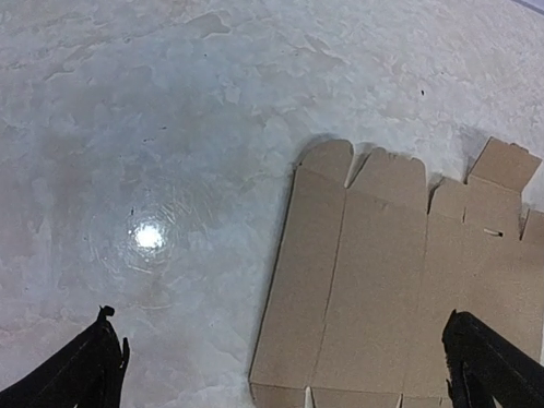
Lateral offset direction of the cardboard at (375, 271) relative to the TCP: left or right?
Right.
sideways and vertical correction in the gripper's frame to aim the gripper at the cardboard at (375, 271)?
Right by 8.4 centimeters, then down by 14.5 centimeters.
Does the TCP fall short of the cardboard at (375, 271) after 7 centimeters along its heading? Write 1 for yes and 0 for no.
1
